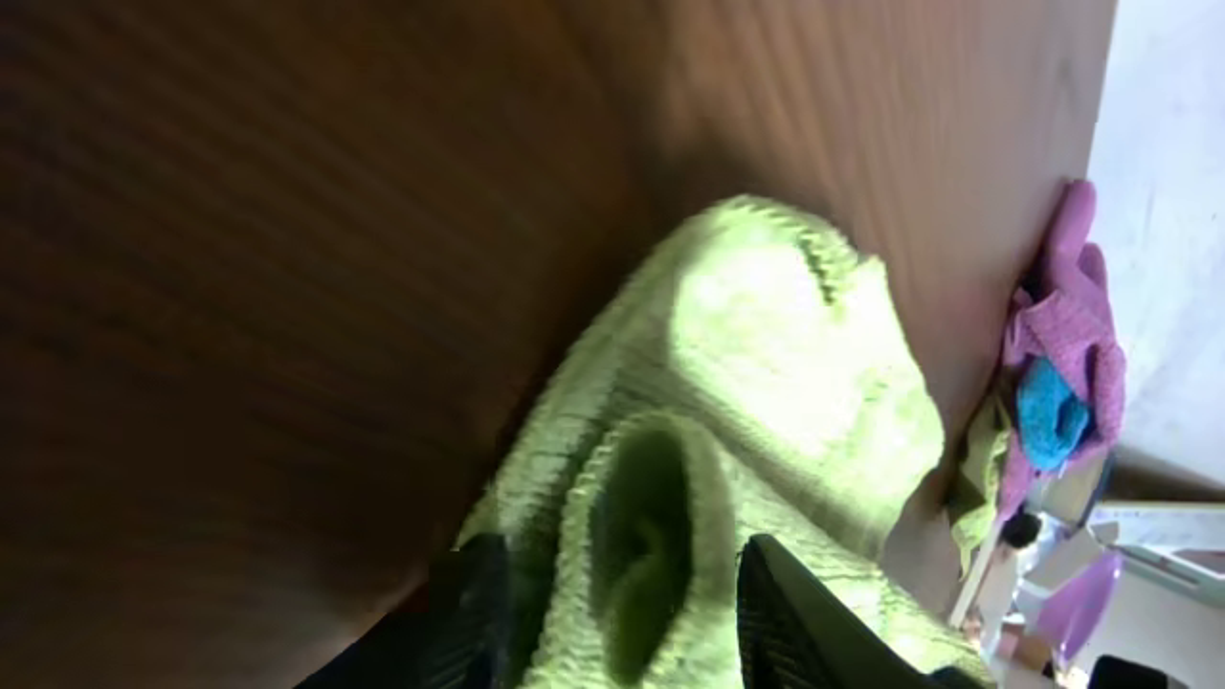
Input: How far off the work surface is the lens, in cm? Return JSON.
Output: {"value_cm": 7.1}
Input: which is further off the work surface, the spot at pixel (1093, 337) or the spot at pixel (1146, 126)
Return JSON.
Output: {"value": "spot at pixel (1093, 337)"}
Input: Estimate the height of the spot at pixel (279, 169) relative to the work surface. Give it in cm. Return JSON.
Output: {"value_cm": 0.0}
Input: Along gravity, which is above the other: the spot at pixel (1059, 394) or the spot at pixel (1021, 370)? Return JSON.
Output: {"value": "spot at pixel (1059, 394)"}
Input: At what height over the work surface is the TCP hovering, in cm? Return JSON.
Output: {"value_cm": 2.3}
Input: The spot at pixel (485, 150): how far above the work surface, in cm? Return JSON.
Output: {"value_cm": 0.0}
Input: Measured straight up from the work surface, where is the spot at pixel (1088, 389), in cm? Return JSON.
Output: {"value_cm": 6.1}
